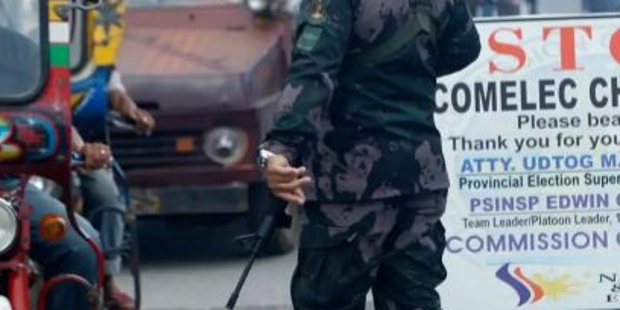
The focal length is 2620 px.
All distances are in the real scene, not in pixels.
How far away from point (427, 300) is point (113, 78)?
300cm

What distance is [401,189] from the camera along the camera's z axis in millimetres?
7434

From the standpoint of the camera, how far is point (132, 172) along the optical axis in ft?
45.8

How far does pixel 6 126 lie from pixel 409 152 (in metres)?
1.15

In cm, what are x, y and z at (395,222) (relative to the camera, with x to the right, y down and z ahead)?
(25, 19, 749)

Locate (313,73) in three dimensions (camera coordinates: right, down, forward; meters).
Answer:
(0.01, -0.22, 7.24)

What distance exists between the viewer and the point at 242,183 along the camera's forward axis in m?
14.0

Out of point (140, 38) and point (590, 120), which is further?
point (140, 38)

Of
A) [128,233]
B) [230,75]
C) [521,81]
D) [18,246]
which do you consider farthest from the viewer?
[230,75]

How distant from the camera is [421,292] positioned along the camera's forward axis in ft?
24.7

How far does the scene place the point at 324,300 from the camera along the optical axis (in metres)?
7.44

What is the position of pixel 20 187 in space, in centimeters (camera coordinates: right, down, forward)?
(-83, 9, 748)

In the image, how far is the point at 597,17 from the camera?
28.4 feet

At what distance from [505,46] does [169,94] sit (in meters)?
5.30

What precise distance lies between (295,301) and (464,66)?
2.87 ft

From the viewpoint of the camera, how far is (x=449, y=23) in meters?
7.60

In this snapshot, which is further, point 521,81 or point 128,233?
point 128,233

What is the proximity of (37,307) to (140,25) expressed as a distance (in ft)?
23.7

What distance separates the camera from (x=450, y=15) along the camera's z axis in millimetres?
7590

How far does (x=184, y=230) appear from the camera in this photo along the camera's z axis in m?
15.9

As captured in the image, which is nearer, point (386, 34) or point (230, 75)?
point (386, 34)

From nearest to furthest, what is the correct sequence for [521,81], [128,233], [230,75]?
[521,81], [128,233], [230,75]

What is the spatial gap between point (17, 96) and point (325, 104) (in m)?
0.93
